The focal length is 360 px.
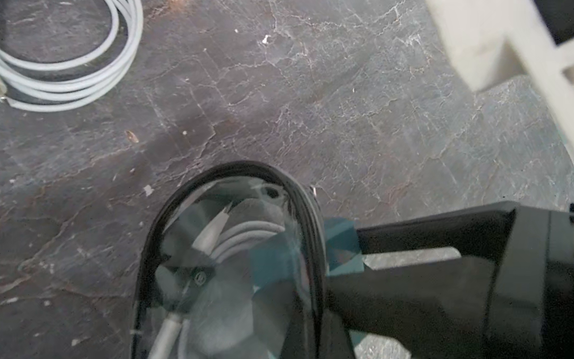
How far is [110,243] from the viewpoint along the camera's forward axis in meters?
0.162

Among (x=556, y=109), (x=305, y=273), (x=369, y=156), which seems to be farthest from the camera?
(x=369, y=156)

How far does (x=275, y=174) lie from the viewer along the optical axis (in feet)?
0.416

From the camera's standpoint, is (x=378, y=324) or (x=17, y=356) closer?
(x=378, y=324)

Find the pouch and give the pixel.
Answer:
(219,293)

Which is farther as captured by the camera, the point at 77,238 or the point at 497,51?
the point at 77,238

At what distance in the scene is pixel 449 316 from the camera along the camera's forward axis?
2.84 inches

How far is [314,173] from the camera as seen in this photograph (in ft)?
0.725

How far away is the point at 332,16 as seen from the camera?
26.0 centimetres

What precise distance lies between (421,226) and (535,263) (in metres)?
0.053

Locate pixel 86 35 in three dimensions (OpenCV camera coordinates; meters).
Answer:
(-0.096, -0.066, 0.174)

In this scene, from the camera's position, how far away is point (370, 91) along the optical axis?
10.32 inches

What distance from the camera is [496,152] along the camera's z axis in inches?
13.05

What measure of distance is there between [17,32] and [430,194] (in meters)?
0.263

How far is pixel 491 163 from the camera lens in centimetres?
32.3

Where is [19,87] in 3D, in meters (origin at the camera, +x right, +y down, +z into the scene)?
(-0.108, -0.036, 0.151)

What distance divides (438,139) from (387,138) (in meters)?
0.060

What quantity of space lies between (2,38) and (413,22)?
11.74 inches
